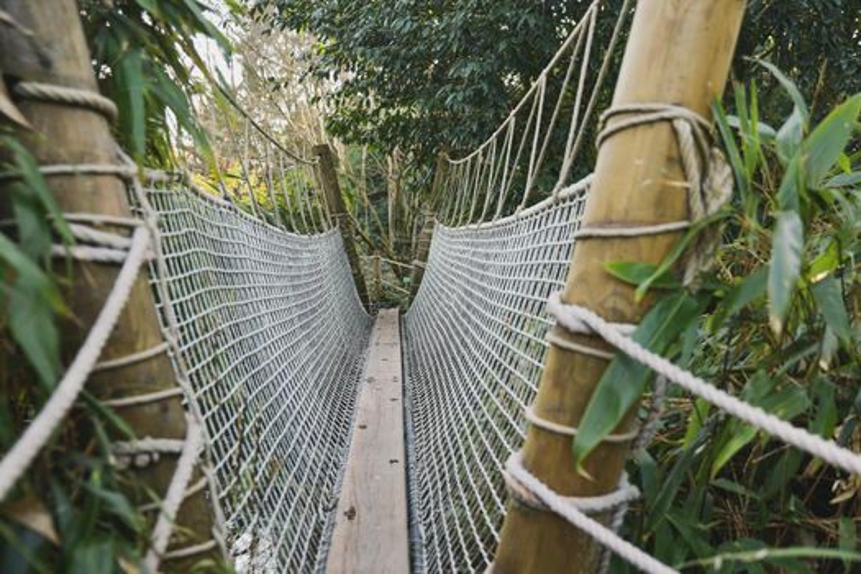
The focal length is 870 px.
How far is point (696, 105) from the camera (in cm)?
109.9
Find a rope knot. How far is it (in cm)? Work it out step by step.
Location: (694, 169)
Edges: (653, 104), (712, 261)
Apparent size = √((712 − 653)² + (261 − 104)²) = 168 px
Actual size ≈ 21.5 cm
Distance = focal length × actual size / apparent size = 870 × 21.5 / 168 = 111.3 cm
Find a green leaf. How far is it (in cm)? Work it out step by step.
Location: (632, 373)
Edges: (574, 460), (686, 294)
Apparent size = √((686 − 574)² + (460 − 294)²) = 200 px
Actual size ≈ 25.4 cm
Distance = focal length × actual size / apparent size = 870 × 25.4 / 200 = 110.5 cm
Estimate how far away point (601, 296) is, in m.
1.14
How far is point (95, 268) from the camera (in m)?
1.02
